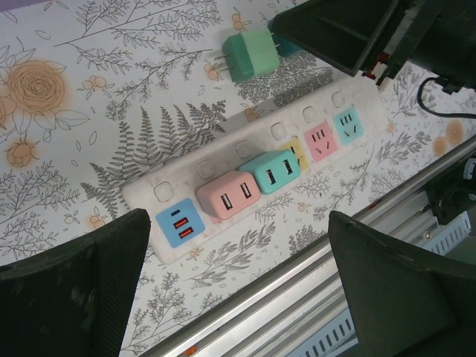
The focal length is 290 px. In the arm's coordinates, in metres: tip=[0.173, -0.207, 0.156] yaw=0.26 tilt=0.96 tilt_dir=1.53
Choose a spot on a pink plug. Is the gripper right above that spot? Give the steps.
Pink plug: pixel (225, 196)
Where the gripper would land: (187, 203)
Gap right in the image ~ 0.020 m
Gap up in the image ~ 0.007 m
Image right, in the arm's axes = (cos(yaw), sin(yaw)) = (cos(0.26), sin(0.26)) = (0.966, 0.257)
Image up, in the arm's axes = (-sin(yaw), cos(yaw)) = (-0.257, 0.966)
Move = gap right * image right + gap up * image up = 0.020 * (0.966, 0.257) + 0.007 * (-0.257, 0.966) = (0.018, 0.012) m
Target = tip + move = (0.173, -0.207) + (0.018, 0.012) = (0.191, -0.195) m
Distance to move = sqrt(0.018**2 + 0.012**2) = 0.022 m
Lined up (within 0.02 m)? 0.022 >= 0.02, so no
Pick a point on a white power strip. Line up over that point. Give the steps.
White power strip: pixel (175, 182)
Where the gripper would land: (187, 203)
Gap right in the image ~ -0.011 m
Gap up in the image ~ 0.018 m
Image right, in the arm's axes = (cos(yaw), sin(yaw)) = (cos(0.26), sin(0.26)) = (0.966, 0.257)
Image up, in the arm's axes = (-sin(yaw), cos(yaw)) = (-0.257, 0.966)
Move = gap right * image right + gap up * image up = -0.011 * (0.966, 0.257) + 0.018 * (-0.257, 0.966) = (-0.015, 0.015) m
Target = tip + move = (0.173, -0.207) + (-0.015, 0.015) = (0.158, -0.192) m
Distance to move = sqrt((-0.015)**2 + 0.015**2) = 0.021 m
Lined up before moving (within 0.02 m)? 0.021 >= 0.02, so no
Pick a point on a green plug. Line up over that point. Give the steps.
Green plug: pixel (250, 50)
Where the gripper would land: (187, 203)
Gap right in the image ~ 0.058 m
Gap up in the image ~ 0.146 m
Image right, in the arm's axes = (cos(yaw), sin(yaw)) = (cos(0.26), sin(0.26)) = (0.966, 0.257)
Image up, in the arm's axes = (-sin(yaw), cos(yaw)) = (-0.257, 0.966)
Move = gap right * image right + gap up * image up = 0.058 * (0.966, 0.257) + 0.146 * (-0.257, 0.966) = (0.019, 0.156) m
Target = tip + move = (0.173, -0.207) + (0.019, 0.156) = (0.192, -0.051) m
Distance to move = sqrt(0.019**2 + 0.156**2) = 0.157 m
Lined up before moving (within 0.02 m)? 0.157 >= 0.02, so no
